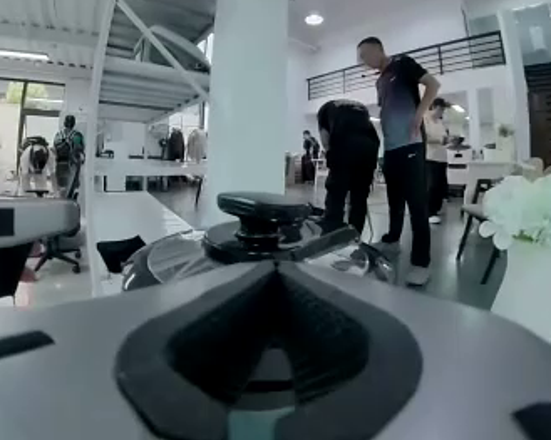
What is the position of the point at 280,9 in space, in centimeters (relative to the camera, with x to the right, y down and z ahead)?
(1.8, -84.5, 78.8)

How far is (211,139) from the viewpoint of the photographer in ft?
2.99

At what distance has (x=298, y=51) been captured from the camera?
241.48 inches

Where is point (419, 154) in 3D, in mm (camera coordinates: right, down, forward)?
(985, -397, 1541)

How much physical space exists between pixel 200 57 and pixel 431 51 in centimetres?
574.0

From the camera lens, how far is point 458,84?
13.179ft

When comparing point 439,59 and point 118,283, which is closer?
point 118,283

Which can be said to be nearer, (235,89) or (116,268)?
(235,89)

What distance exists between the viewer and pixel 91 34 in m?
2.55

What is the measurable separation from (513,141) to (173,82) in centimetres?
258.9

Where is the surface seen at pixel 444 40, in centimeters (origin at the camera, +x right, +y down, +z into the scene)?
(376.4, -361.4, 388.5)

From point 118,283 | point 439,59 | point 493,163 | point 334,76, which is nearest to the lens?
point 118,283

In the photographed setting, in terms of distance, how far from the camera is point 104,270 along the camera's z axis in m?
0.94

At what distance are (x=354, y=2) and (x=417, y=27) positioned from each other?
6.262 feet

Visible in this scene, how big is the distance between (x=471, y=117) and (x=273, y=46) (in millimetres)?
5252

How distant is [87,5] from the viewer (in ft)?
6.16

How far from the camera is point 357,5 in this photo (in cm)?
487.2

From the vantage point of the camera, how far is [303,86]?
21.407 feet

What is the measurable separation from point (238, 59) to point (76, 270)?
2333 mm

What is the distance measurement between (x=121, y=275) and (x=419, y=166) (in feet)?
5.85

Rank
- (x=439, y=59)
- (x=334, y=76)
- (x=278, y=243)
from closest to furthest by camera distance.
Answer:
1. (x=278, y=243)
2. (x=439, y=59)
3. (x=334, y=76)

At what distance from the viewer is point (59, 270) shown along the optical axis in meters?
1.97

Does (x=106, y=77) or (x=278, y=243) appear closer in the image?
(x=278, y=243)
